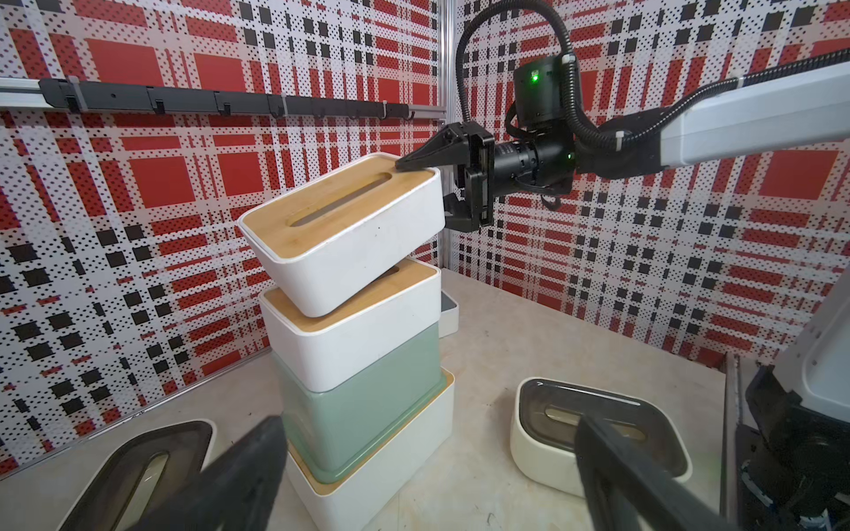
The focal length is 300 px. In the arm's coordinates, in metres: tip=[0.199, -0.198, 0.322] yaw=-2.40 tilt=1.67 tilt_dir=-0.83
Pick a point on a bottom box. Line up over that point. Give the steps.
Bottom box: at (343, 504)
Where the gripper would land: below the picture
Gap right in the picture ≈ -0.094 m
Gap up in the picture ≈ 0.131 m
Picture right, in the arm's axes = (cos(yaw), sin(yaw)) = (cos(-2.40), sin(-2.40)) = (-0.737, -0.675)
Picture up, in the arm's axes = (-sin(yaw), cos(yaw)) = (0.675, -0.737)
Move = gap right × picture right + gap up × picture up = -0.094 × (-0.737, -0.675) + 0.131 × (0.675, -0.737) = (0.158, -0.033) m
Goal = tip + move = (0.199, -0.198) + (0.158, -0.033) = (0.357, -0.231) m
Distance to move = √(0.158² + (-0.033)²) = 0.161 m
Lined up before moving (within 0.02 m)? 0.161 ≥ 0.02, so no
